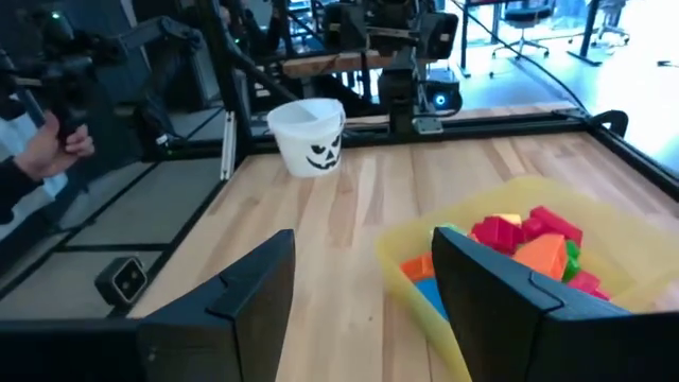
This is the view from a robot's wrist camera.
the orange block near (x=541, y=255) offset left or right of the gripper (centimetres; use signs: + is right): 19
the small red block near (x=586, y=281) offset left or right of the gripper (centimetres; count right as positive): 24
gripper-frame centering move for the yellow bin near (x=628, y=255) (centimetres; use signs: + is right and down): [31, 15]
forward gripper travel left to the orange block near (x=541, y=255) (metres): 0.20
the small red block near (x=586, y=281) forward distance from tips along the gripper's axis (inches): 8
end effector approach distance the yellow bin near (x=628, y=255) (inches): 9
